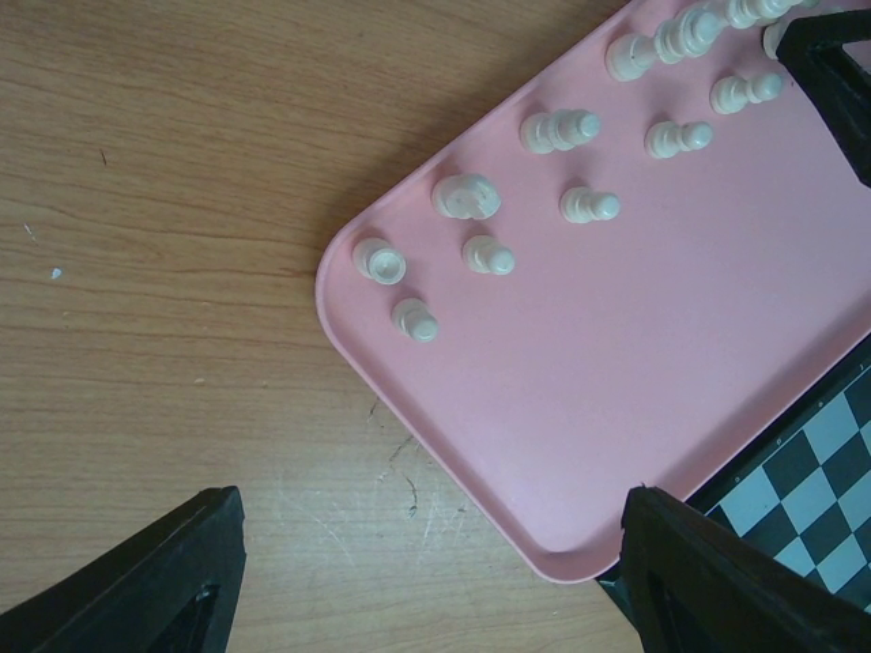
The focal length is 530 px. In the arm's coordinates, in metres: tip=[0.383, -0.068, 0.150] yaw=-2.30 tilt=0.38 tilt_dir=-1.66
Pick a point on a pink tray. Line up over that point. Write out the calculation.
Pink tray: at (648, 336)
Spot straight below the gripper: (340, 355)
Gap right in the picture ≈ 0.154 m
Gap up in the picture ≈ -0.006 m, ignoring height (the point only appears above the landing spot because of the viewpoint)
Picture right, in the arm's axes = (cos(yaw), sin(yaw)) = (cos(-2.30), sin(-2.30)) = (-0.666, -0.746)
Picture up, in the arm's axes = (-sin(yaw), cos(yaw)) = (0.746, -0.666)
Move = gap right * picture right + gap up * picture up = 0.154 * (-0.666, -0.746) + (-0.006) * (0.746, -0.666) = (-0.107, -0.111) m
Target = tip + move = (0.383, -0.068) + (-0.107, -0.111) = (0.276, -0.179) m
Length of the move = sqrt((-0.107)^2 + (-0.111)^2) = 0.154 m
Lined up already (within 0.02 m)? 0.154 >= 0.02, so no
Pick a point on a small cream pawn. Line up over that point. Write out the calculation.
Small cream pawn: at (581, 204)
Spot straight below the gripper: (340, 355)
Gap right in the picture ≈ 0.103 m
Gap up in the picture ≈ 0.057 m
Picture right, in the arm's axes = (cos(yaw), sin(yaw)) = (cos(-2.30), sin(-2.30)) = (-0.666, -0.746)
Picture up, in the arm's axes = (-sin(yaw), cos(yaw)) = (0.746, -0.666)
Move = gap right * picture right + gap up * picture up = 0.103 * (-0.666, -0.746) + 0.057 * (0.746, -0.666) = (-0.026, -0.115) m
Target = tip + move = (0.383, -0.068) + (-0.026, -0.115) = (0.357, -0.183) m
Length of the move = sqrt((-0.026)^2 + (-0.115)^2) = 0.118 m
Lined up already (within 0.02 m)? 0.118 >= 0.02, so no
